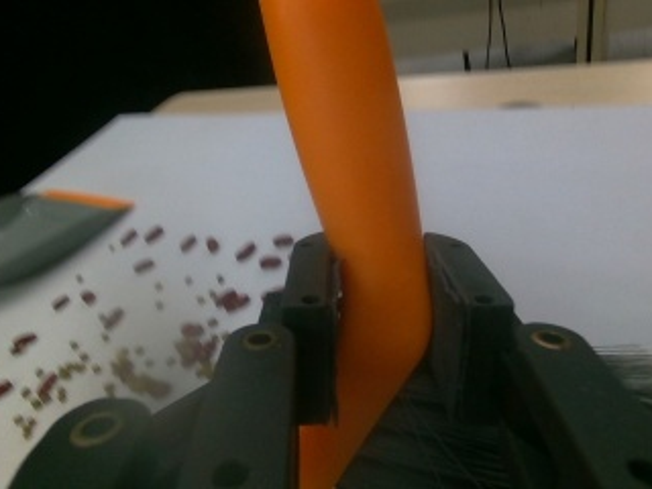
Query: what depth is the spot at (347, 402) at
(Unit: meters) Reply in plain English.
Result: Looks like 0.09 m.
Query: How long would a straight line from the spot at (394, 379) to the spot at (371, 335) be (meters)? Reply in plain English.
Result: Around 0.01 m, point to point.
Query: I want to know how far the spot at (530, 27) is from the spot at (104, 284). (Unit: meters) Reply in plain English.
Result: About 1.33 m apart.
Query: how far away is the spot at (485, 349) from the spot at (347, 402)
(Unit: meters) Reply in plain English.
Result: Approximately 0.03 m.
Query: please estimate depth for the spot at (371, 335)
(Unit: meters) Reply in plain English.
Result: I'd say 0.09 m.
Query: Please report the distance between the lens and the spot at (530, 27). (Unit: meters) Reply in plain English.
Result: The depth is 1.23 m.
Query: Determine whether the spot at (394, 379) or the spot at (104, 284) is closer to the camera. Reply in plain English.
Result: The spot at (394, 379) is closer to the camera.
